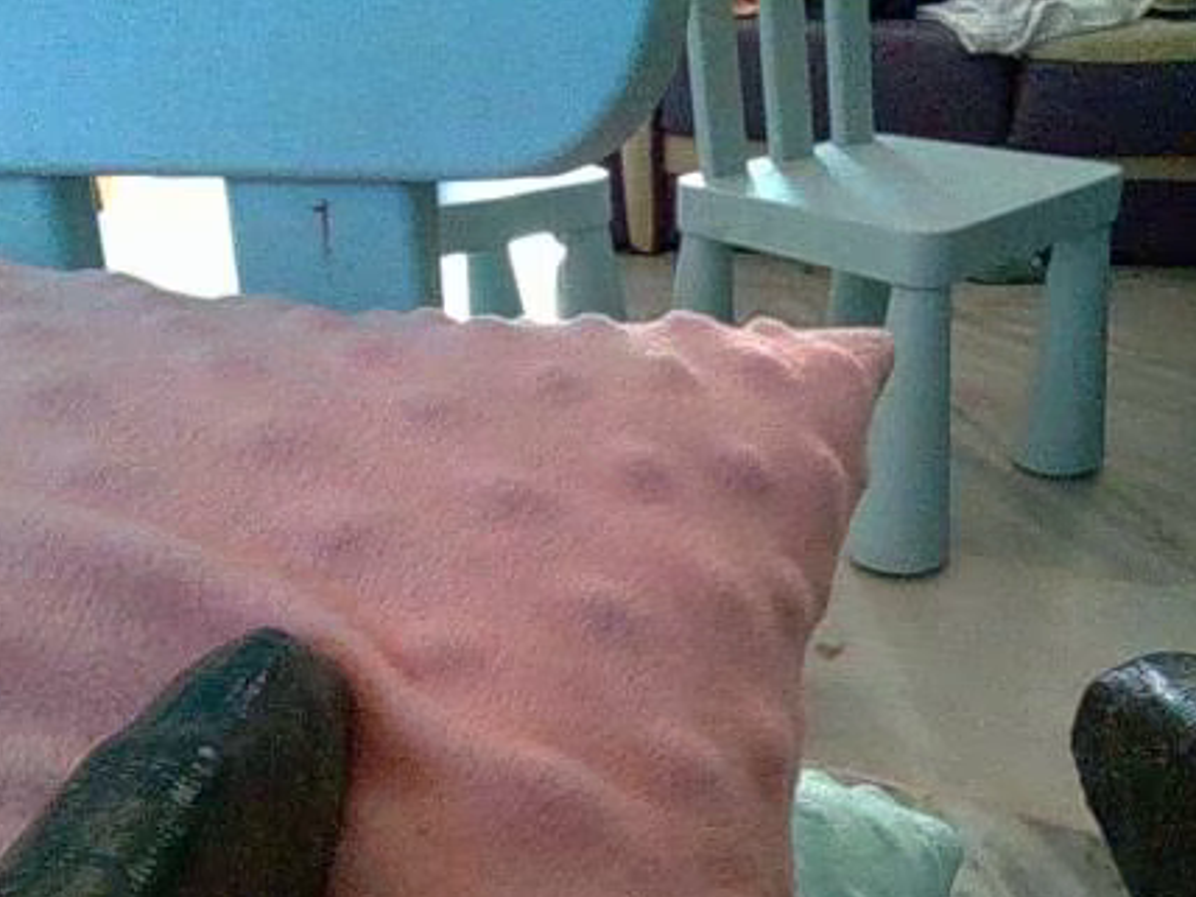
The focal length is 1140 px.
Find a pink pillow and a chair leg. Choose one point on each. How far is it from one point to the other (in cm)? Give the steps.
Pink pillow: at (26, 484), depth ≈ 13.2 cm
Chair leg: at (901, 518), depth ≈ 97.7 cm
Difference in the image plane ≈ 31.9 cm
Depth difference = 97.7 - 13.2 = 84.5 cm
Distance = √(difference in the image plane² + depth difference²) = √(31.9² + 84.5²) = 90.3 cm
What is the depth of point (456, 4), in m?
0.221
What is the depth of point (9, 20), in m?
0.250
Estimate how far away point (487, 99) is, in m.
0.228
